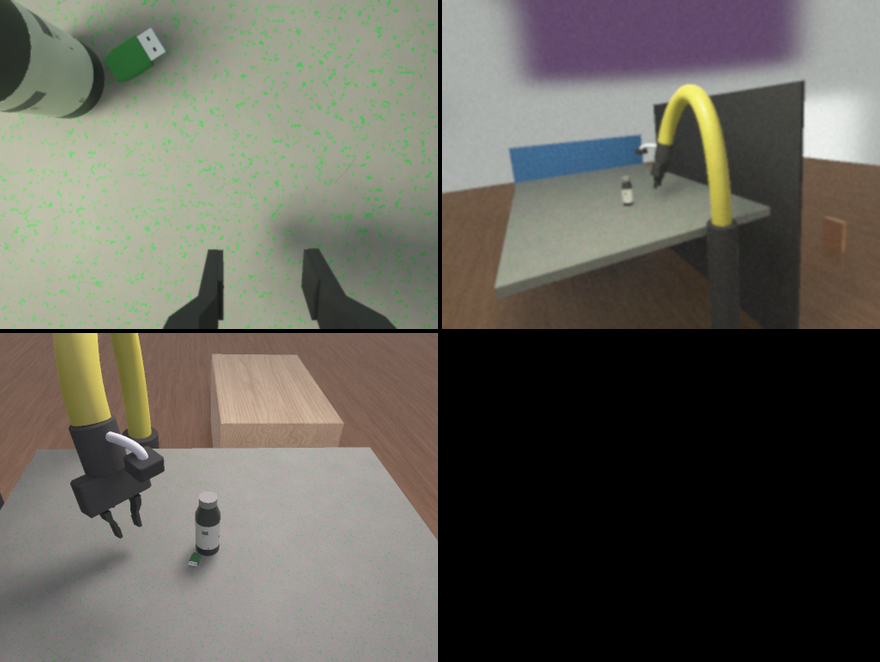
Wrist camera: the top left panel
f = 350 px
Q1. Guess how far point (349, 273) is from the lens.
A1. approx. 18.8 cm

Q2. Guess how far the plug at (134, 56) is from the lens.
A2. approx. 17.6 cm

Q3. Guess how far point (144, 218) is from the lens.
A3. approx. 19.1 cm

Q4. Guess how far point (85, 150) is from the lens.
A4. approx. 19.0 cm

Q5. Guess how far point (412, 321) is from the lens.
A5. approx. 18.8 cm

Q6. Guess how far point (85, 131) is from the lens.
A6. approx. 18.9 cm

